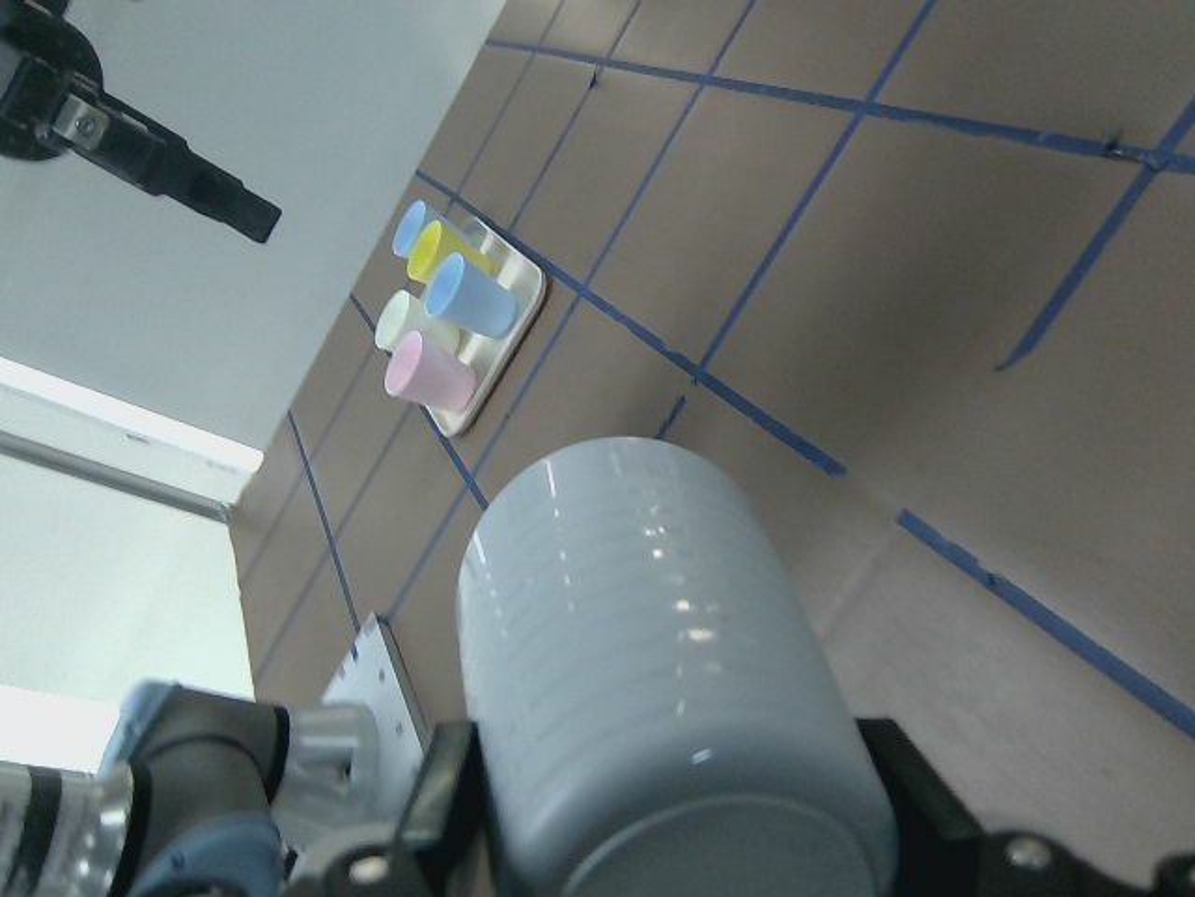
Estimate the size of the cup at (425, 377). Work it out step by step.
True size ≈ 9.9 cm
Opposite edges: (392, 354), (465, 404)
Apparent size = √((465 - 392)² + (404 - 354)²) = 88 px
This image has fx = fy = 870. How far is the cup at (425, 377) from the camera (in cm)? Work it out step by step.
Distance from the camera = focal length · true size / apparent size = 870 · 9.9 / 88 = 97.9 cm
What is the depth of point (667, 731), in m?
0.111
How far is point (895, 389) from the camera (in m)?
0.555
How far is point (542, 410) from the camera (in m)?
0.883
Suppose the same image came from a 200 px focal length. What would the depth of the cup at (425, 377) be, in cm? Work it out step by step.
Distance from the camera = focal length · true size / apparent size = 200 · 9.9 / 88 = 22.5 cm
